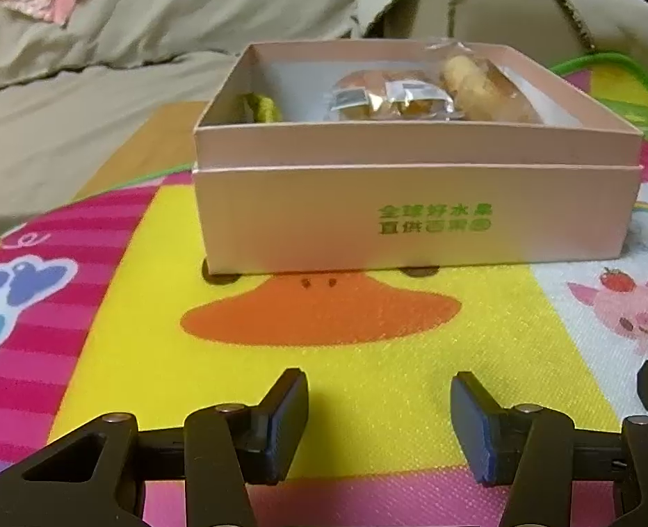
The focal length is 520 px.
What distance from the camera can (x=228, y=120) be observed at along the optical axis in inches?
10.13

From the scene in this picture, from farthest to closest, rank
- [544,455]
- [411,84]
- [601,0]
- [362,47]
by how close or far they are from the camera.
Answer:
[601,0] → [362,47] → [411,84] → [544,455]

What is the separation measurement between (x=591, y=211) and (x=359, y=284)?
0.365 ft

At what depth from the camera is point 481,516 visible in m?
0.129

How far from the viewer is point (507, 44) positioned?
452 mm

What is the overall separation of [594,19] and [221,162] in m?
0.433

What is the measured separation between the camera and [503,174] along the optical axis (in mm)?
202

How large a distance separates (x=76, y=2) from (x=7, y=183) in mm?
607

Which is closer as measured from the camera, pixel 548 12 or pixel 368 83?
pixel 368 83

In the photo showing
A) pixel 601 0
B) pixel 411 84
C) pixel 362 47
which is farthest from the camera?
pixel 601 0

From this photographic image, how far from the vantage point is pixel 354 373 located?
179mm

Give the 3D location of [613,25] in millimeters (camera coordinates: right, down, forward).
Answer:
(287, -244, 428)

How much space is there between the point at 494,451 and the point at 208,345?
119 mm

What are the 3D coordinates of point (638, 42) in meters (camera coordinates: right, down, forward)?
(0.323, -0.233, 0.436)

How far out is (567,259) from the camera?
0.230 meters

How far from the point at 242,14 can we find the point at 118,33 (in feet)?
0.893

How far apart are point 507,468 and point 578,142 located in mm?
150

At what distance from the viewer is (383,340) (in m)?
0.192

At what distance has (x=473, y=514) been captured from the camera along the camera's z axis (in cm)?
12.9

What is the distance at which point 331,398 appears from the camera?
17.0 centimetres

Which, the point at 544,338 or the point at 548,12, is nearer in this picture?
the point at 544,338

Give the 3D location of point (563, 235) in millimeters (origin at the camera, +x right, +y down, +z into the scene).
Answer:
(110, -13, 222)

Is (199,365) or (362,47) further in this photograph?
(362,47)
